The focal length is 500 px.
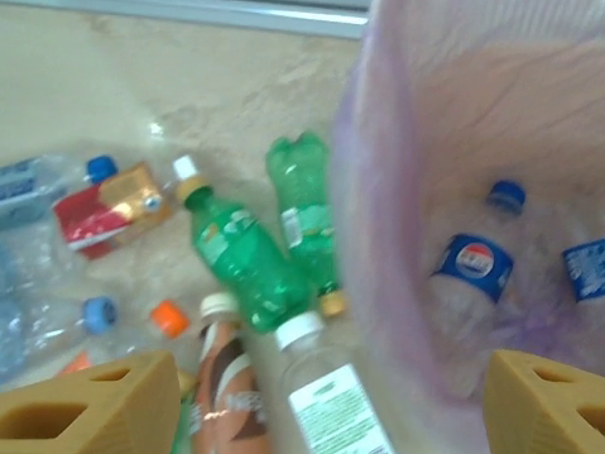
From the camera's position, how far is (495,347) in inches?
15.60

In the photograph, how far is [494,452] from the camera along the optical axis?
3.55 inches

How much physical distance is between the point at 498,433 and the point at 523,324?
1.146 feet

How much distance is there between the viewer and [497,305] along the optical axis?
40.9 cm

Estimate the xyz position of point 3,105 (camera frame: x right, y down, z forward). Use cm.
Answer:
(-35.1, -14.3, 59.0)

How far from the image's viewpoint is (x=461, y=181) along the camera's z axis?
0.43 meters

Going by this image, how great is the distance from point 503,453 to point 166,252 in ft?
1.44

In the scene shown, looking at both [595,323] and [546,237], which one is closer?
[595,323]

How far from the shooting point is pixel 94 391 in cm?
7.7

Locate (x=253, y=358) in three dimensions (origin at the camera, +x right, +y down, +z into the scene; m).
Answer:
(-0.041, 0.111, 0.435)

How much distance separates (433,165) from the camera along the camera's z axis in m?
0.40

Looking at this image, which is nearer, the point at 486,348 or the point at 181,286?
the point at 486,348

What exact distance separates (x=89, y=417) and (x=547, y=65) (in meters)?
0.31

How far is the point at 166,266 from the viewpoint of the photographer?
485 millimetres

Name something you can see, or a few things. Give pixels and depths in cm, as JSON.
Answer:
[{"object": "bin", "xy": [533, 58], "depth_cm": 28.9}]

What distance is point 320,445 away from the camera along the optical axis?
37.2 cm

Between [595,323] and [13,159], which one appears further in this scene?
[13,159]
